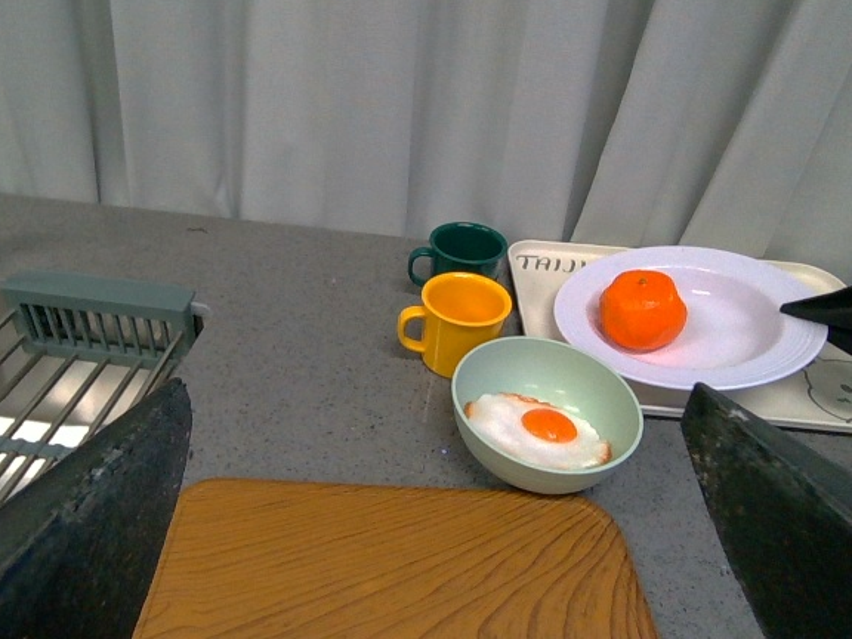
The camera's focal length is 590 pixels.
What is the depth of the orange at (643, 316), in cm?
55.4
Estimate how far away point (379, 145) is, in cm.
66.1
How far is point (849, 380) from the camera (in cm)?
53.9
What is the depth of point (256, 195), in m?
0.726
